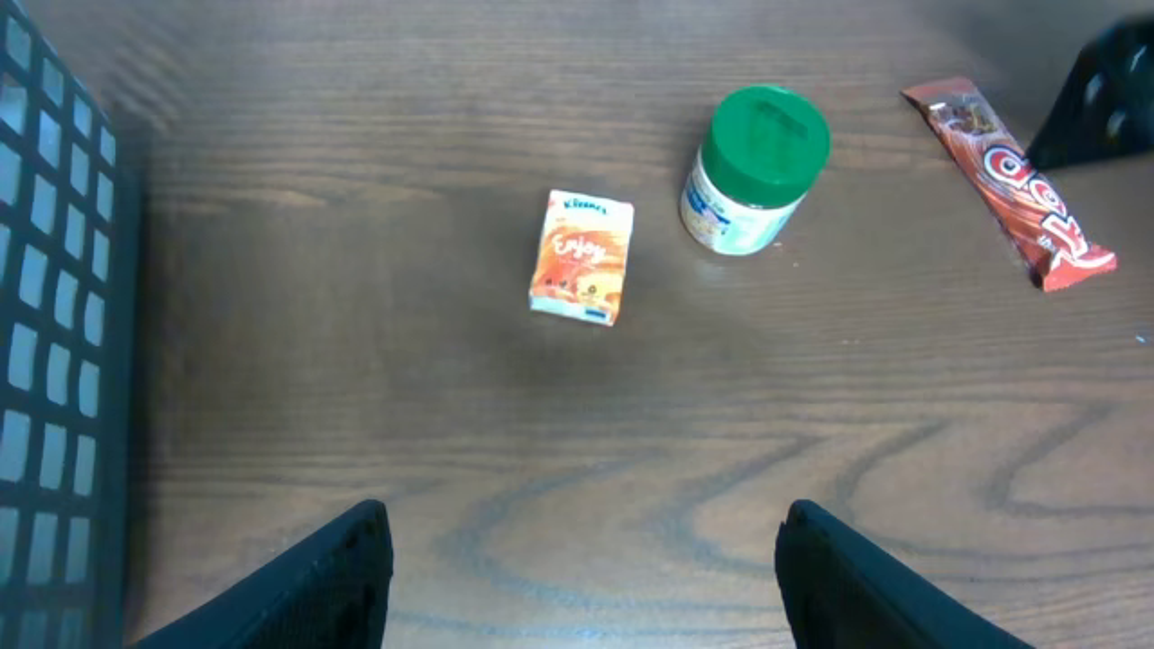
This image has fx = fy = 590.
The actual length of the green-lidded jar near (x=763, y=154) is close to 4 inches.
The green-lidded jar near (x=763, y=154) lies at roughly 12 inches from the camera.
